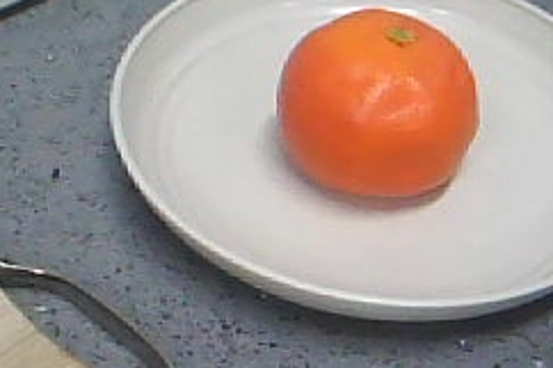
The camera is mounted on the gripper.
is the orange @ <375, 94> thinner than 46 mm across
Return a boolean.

False

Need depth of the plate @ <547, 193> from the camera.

422 mm.

